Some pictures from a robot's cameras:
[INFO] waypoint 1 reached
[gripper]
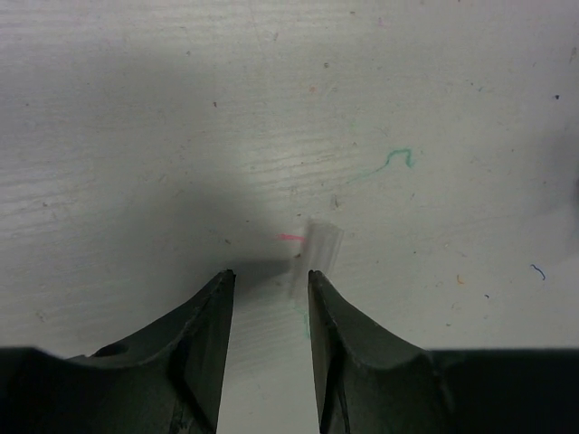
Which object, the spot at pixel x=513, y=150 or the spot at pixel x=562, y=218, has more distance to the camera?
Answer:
the spot at pixel x=562, y=218
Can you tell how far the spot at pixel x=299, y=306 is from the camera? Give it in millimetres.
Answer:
170 mm
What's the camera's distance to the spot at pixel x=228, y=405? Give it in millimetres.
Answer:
177 mm
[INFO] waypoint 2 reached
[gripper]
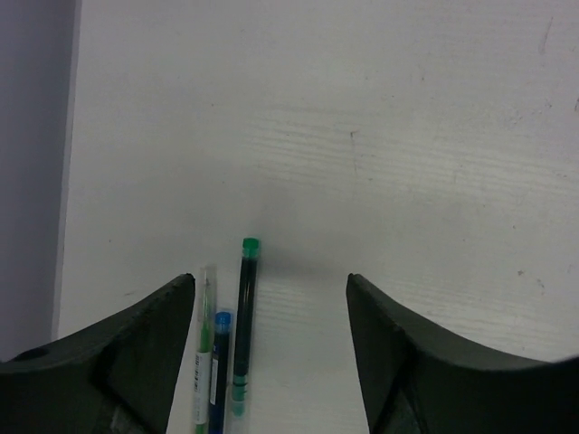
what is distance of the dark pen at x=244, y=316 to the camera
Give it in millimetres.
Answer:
217 mm
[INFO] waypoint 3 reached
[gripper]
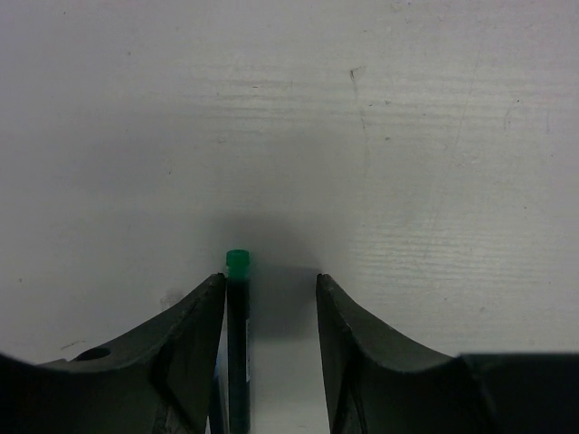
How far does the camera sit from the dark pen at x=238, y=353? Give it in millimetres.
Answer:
155 mm
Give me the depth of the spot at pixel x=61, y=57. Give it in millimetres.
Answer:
132 mm
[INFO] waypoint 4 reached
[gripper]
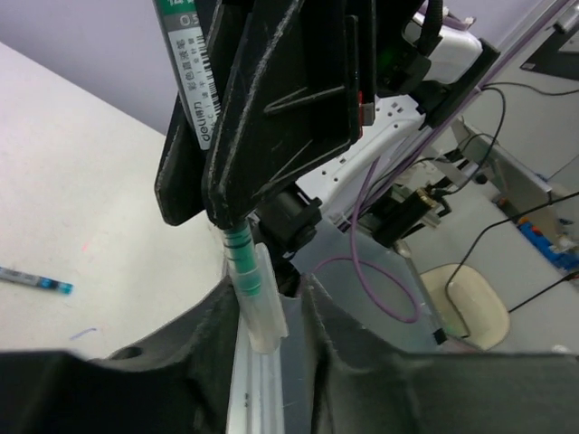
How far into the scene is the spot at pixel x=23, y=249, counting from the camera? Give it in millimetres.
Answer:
347 mm
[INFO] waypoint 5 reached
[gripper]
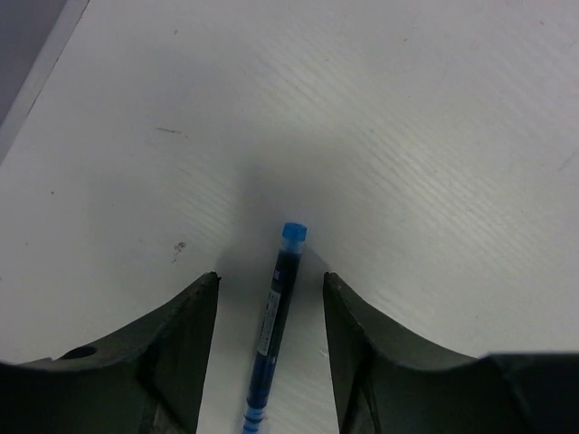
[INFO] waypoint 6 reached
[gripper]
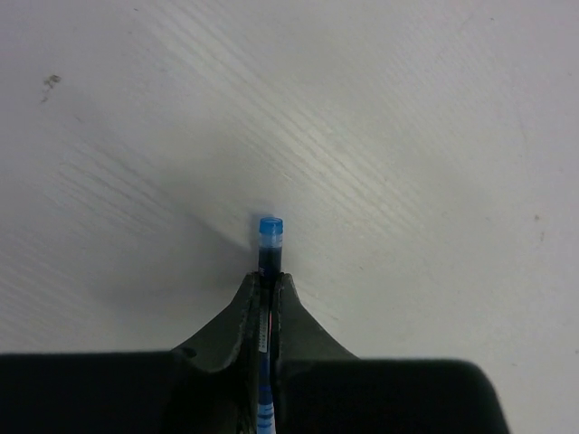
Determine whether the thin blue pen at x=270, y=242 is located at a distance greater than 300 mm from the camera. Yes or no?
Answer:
no
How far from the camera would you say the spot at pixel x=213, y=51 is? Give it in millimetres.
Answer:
127 mm
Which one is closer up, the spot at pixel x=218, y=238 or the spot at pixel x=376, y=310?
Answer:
the spot at pixel x=218, y=238
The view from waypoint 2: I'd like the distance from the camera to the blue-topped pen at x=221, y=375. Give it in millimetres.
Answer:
223 mm
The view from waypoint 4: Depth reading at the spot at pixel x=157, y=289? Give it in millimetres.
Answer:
415 mm
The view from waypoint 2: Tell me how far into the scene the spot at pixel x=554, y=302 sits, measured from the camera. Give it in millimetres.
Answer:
198 mm
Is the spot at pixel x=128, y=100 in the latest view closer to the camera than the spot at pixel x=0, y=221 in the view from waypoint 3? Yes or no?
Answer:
yes
